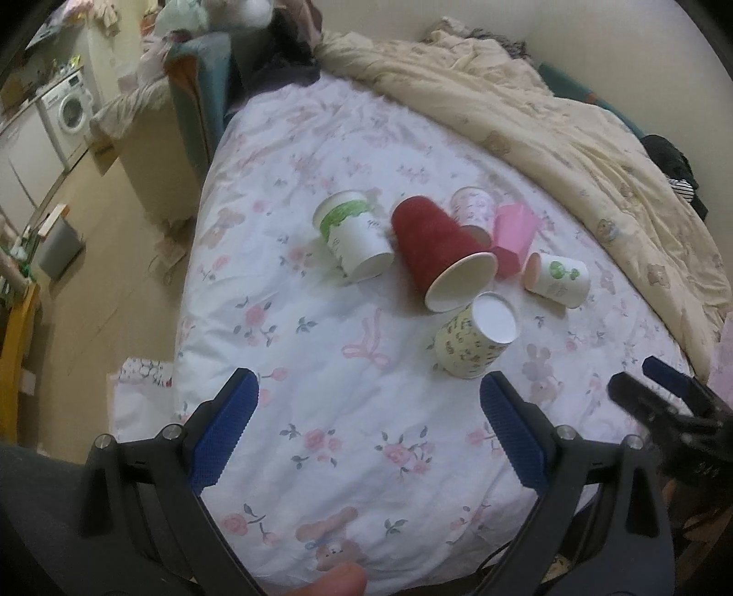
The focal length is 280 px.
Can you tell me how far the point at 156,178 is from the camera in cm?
60.7

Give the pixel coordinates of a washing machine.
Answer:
(68, 109)

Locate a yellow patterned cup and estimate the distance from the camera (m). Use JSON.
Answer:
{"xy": [474, 344], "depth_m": 0.231}

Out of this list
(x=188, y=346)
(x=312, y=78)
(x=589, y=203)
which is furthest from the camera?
(x=312, y=78)

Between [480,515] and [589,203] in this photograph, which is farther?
[589,203]

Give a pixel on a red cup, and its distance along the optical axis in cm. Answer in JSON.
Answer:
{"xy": [439, 250], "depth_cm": 26.1}

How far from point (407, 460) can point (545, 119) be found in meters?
0.942

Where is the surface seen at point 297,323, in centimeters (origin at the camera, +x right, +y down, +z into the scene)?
(-6.8, 2.8, 26.6)

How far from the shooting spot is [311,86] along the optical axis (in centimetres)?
59.2

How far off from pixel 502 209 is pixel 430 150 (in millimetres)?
211

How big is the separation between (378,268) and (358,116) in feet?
1.310

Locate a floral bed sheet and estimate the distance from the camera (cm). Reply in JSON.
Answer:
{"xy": [347, 426], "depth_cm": 22.3}

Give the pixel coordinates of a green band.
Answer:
[344, 213]

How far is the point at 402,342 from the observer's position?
27.9 centimetres

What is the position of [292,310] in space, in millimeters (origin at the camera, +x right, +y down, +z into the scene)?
(-75, 15, 272)

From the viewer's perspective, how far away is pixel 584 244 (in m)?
0.397

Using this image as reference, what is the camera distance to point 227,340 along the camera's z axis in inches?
9.29

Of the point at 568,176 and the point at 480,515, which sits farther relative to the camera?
the point at 568,176

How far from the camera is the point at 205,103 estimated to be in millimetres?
338

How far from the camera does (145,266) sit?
81.3 centimetres

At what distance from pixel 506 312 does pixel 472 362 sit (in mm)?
56

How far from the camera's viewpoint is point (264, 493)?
0.170 metres
